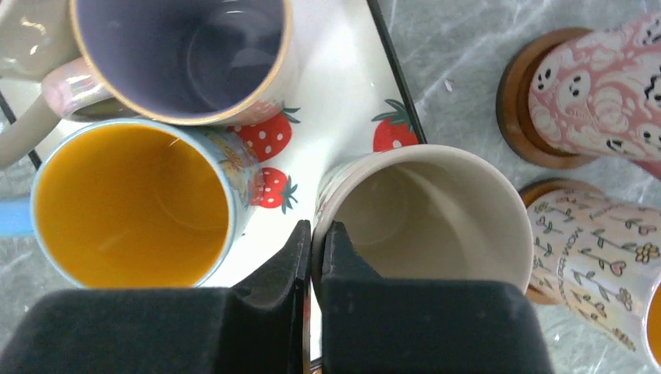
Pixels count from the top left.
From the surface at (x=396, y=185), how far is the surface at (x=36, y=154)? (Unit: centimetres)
26.4 centimeters.
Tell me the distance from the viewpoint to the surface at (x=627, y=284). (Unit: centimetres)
17.3 centimeters.
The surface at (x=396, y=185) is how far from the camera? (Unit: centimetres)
21.0 centimeters.
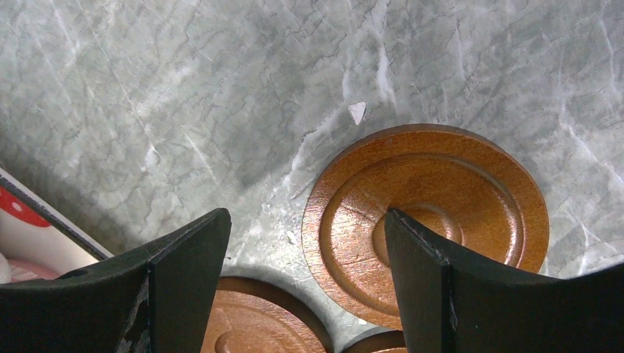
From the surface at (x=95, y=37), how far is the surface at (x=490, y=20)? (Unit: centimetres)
16.8 centimeters.
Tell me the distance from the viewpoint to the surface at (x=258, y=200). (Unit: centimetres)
16.5 centimeters.
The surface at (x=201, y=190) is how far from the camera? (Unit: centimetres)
16.8 centimeters.
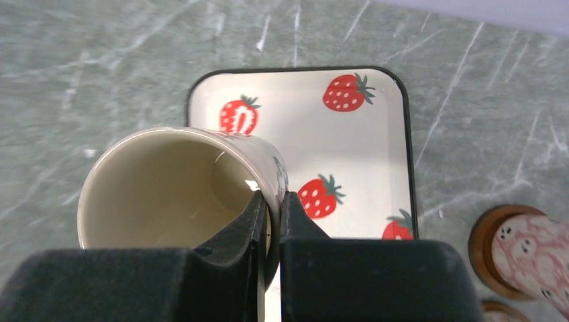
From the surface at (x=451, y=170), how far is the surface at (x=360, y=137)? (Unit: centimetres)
11.9 centimeters.
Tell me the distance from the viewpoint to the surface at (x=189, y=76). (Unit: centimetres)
36.9 centimeters.
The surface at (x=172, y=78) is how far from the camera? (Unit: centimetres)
36.9 centimeters.
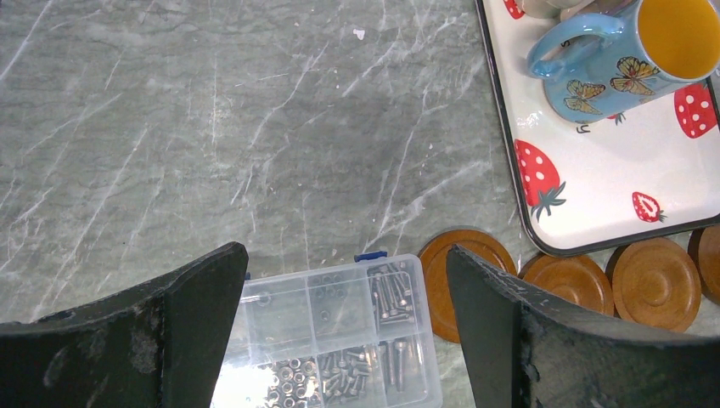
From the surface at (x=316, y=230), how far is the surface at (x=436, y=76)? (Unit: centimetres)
20.3 centimeters.
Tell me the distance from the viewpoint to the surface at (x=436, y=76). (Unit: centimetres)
38.1 centimeters.
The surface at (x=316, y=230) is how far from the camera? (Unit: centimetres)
34.7 centimeters.
